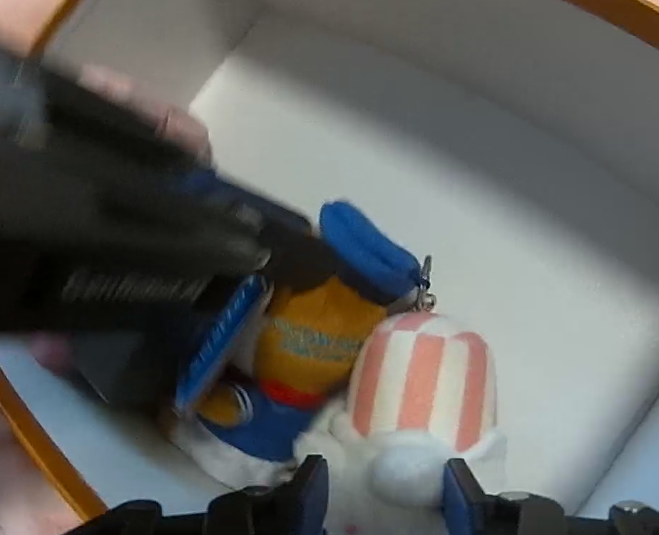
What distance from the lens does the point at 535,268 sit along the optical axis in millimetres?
208

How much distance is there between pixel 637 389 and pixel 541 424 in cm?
4.2

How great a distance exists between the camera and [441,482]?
0.422 feet

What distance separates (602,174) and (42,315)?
21.3 cm

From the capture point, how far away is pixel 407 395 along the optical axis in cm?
15.7

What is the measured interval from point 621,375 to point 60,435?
0.217 metres

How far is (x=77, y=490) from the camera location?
0.148m

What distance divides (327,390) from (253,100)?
6.48 inches

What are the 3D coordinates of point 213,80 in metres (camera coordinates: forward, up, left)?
(0.289, 0.108, 0.067)

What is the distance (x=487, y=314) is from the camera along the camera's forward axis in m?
0.210

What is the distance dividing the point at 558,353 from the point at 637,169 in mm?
84

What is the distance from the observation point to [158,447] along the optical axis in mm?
203

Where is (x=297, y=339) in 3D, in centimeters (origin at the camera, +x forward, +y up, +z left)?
(18.2, -2.4, 1.1)

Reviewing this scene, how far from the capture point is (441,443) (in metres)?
0.149

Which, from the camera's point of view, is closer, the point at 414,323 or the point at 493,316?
the point at 414,323

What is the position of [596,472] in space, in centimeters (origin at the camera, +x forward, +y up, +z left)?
(18.0, -7.9, -10.5)

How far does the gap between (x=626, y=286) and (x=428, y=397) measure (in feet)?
0.339

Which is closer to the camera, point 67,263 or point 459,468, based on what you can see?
point 67,263

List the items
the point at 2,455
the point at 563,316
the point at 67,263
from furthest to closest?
the point at 2,455 > the point at 563,316 > the point at 67,263

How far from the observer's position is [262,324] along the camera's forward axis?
18.4cm

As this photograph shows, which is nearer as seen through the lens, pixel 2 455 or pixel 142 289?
pixel 142 289

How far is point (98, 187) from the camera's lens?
9.9 cm

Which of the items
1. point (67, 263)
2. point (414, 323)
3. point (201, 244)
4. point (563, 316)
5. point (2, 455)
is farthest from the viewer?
point (2, 455)
